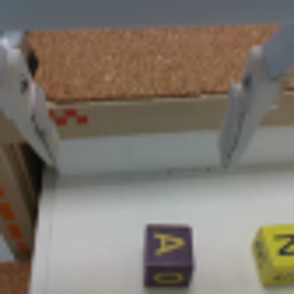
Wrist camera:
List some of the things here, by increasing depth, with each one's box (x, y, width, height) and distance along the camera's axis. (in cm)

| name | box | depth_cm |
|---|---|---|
| purple letter cube | [144, 224, 48, 63] | 27.1 |
| yellow letter cube | [252, 224, 42, 63] | 27.4 |
| cardboard box | [0, 91, 294, 53] | 27.9 |
| cardboard box | [0, 144, 42, 115] | 35.3 |

